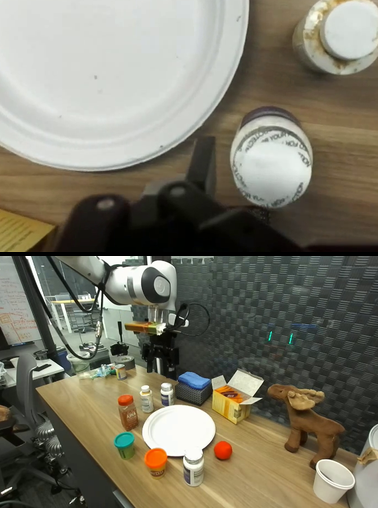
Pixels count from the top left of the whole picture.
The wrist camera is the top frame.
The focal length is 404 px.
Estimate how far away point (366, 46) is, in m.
0.18
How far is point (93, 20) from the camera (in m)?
0.28
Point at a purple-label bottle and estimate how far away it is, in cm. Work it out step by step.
Pixel: (272, 165)
Endpoints: (229, 157), (312, 157)
Size in the image = 312 - 229 = 83 px
Actual size ~ 4.1 cm
Depth = focal length * actual size / size in the image = 404 * 4.1 / 83 = 20.0 cm
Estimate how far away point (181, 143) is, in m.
0.28
